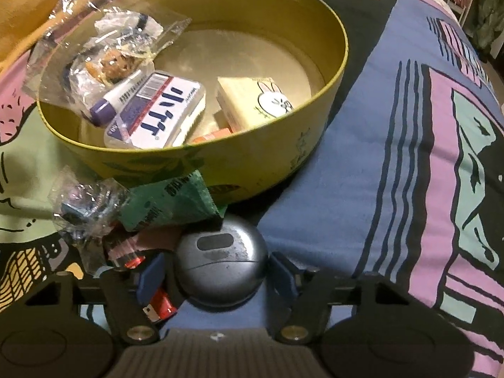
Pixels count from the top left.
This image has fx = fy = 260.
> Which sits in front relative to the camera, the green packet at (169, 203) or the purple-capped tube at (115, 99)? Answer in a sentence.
When the green packet at (169, 203) and the purple-capped tube at (115, 99) are compared by distance to the camera, the closer is the green packet.
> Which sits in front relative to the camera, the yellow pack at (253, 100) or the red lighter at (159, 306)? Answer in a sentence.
When the yellow pack at (253, 100) and the red lighter at (159, 306) are compared by distance to the camera, the closer is the red lighter.
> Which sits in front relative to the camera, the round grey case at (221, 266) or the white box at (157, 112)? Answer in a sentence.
When the round grey case at (221, 266) and the white box at (157, 112) are compared by distance to the camera, the closer is the round grey case.
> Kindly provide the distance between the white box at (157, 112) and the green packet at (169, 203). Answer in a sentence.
The segment joining the white box at (157, 112) and the green packet at (169, 203) has a length of 9.0 cm.
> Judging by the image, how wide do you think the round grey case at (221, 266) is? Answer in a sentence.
The round grey case at (221, 266) is approximately 5.9 cm in width.
